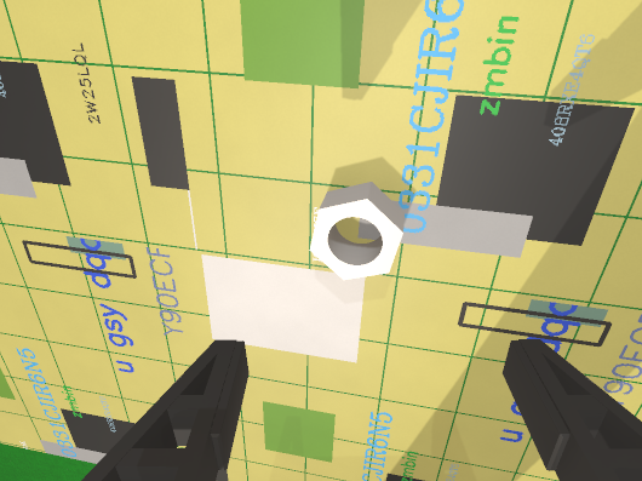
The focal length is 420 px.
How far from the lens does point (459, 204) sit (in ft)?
0.529

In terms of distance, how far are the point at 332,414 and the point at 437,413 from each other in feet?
0.188

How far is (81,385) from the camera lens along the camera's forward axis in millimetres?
268

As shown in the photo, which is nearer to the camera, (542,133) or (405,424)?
(542,133)

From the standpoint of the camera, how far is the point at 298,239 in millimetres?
183

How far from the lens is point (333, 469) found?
0.852ft

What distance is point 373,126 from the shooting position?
153 mm

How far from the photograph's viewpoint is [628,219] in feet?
0.497

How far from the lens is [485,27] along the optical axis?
13.1 cm

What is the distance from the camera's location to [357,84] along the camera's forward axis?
0.483ft

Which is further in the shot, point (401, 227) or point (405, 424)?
point (405, 424)

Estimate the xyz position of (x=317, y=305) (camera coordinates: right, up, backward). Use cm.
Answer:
(-0.1, -3.1, -19.9)

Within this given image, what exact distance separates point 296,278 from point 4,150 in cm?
14.2

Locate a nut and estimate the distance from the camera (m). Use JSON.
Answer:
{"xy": [348, 251], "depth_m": 0.172}

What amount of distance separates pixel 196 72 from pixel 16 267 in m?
0.155

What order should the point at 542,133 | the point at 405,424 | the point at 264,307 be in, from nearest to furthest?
the point at 542,133, the point at 264,307, the point at 405,424

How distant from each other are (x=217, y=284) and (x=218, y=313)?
18 mm

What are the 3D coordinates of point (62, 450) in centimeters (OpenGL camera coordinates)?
(-18.8, -15.2, -31.1)
